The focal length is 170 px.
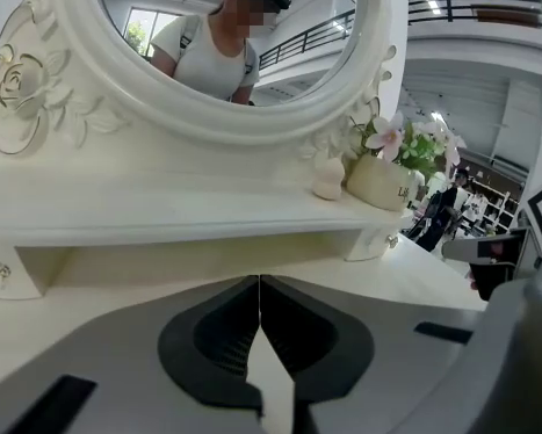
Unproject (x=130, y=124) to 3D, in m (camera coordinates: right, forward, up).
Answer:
(-0.148, 0.136, 0.094)

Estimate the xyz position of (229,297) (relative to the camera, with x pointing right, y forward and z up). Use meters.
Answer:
(-0.020, 0.083, -0.040)

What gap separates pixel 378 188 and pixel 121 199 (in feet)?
1.090

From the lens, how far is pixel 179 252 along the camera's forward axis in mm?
204

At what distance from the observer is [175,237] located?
110mm

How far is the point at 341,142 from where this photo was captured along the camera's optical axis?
0.282m

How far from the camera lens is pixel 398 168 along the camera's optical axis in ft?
0.798

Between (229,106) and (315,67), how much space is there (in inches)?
146.23

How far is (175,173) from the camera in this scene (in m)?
0.187

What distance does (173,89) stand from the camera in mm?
129

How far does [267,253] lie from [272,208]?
9.9 centimetres

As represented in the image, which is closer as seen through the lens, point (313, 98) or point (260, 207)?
point (260, 207)

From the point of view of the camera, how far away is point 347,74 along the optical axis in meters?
0.224

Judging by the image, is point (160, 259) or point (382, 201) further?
point (382, 201)

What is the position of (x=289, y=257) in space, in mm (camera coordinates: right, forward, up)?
(27, 257, -59)

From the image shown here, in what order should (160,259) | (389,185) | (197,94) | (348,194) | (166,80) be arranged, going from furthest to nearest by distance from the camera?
(348,194)
(389,185)
(160,259)
(197,94)
(166,80)

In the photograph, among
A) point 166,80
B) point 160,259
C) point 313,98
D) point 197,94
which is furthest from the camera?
point 313,98

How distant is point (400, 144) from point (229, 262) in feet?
0.949

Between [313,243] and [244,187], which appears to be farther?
[313,243]

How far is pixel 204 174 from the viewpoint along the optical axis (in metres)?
0.205

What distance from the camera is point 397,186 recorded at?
252 millimetres

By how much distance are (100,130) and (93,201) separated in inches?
3.56

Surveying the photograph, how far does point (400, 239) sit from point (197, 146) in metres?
0.506
